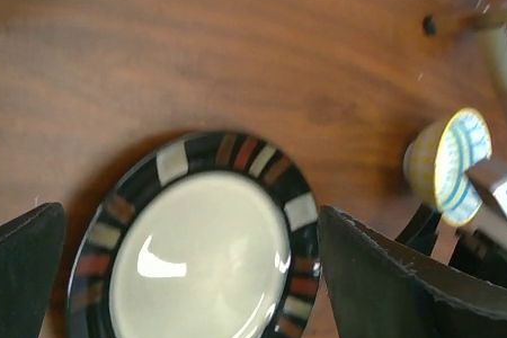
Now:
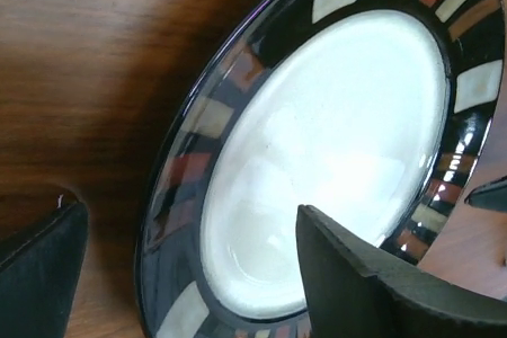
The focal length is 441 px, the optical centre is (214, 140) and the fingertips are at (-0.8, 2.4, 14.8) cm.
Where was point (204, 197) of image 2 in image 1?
[109, 283]
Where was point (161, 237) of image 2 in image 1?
[81, 305]
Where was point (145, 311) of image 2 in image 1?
out of view
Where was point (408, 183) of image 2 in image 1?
[273, 281]
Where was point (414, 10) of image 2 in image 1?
[234, 171]
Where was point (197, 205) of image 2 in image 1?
[105, 287]
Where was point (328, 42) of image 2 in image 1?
[179, 192]
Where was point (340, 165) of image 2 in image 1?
[210, 268]
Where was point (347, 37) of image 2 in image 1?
[192, 189]
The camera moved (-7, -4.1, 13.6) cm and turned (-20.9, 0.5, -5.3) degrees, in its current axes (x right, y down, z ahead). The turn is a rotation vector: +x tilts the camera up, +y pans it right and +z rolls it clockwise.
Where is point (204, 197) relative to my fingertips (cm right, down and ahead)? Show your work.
Same point in image 1: (109, 283)
Lens distortion: small
With the camera's turn undone = (109, 283) rotated by (20.9, -0.5, 5.3) degrees = (105, 108)
Disparity in x = 105 - 204 = -99 px
Pixels from centre = 105 - 214 = -109 px
Depth = (focal length * move right - pixels from centre * move ahead) / disparity = (441 * (-7) - (-109) * 13.6) / (-99) = (-3087 - (-1482.4)) / (-99) = -1604.6 / (-99) = 16.2 cm
Right of the camera = (x - centre x) * depth / focal length = (204 - 214) * 16.2 / 441 = -0.4 cm
Down from the camera = (y - centre y) * depth / focal length = (197 - 140) * 16.2 / 441 = 2.1 cm
Offset = (right, down, depth) - fingertips = (-0.4, 2.1, 16.2) - (-0.8, 2.4, 14.8) = (0.4, -0.3, 1.4) cm
Is that point where the fingertips would close? maybe
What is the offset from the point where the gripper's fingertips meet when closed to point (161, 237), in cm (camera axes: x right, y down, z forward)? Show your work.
Same point in image 1: (81, 305)
Lens distortion: small
With the camera's turn undone = (81, 305) rotated by (20.9, -0.5, 5.3) degrees = (78, 125)
Disparity in y = 125 - 237 = -112 px
Pixels from centre = 125 - 140 = -15 px
Depth = (focal length * move down - pixels from centre * move ahead) / disparity = (441 * (-4.1) - (-15) * 13.6) / (-112) = (-1808.1 - (-204)) / (-112) = -1604.1 / (-112) = 14.3 cm
Right of the camera = (x - centre x) * depth / focal length = (161 - 214) * 14.3 / 441 = -1.7 cm
Down from the camera = (y - centre y) * depth / focal length = (237 - 140) * 14.3 / 441 = 3.1 cm
Offset = (right, down, depth) - fingertips = (-1.7, 3.1, 14.3) - (-0.8, 2.4, 14.8) = (-0.9, 0.7, -0.5) cm
Is that point where the fingertips would close? yes
